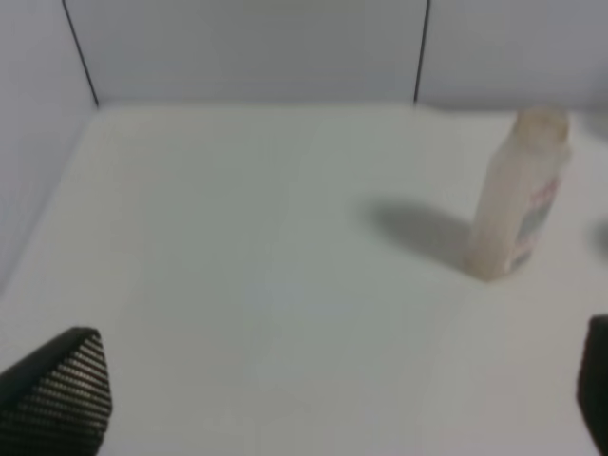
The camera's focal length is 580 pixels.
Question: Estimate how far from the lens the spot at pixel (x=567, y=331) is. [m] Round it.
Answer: 0.48 m

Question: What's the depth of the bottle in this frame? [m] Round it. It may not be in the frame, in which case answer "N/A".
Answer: 0.45 m

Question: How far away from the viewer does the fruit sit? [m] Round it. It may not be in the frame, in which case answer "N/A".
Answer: N/A

